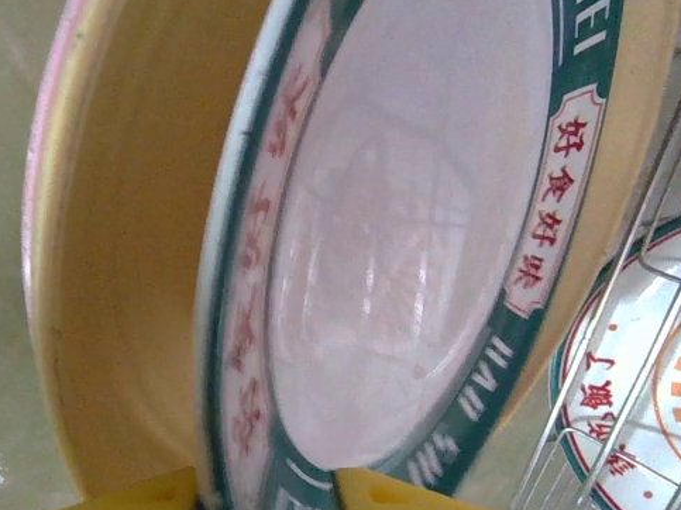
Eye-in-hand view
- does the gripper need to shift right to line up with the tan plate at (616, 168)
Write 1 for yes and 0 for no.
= 1
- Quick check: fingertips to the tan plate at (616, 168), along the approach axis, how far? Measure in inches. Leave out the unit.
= 4.5
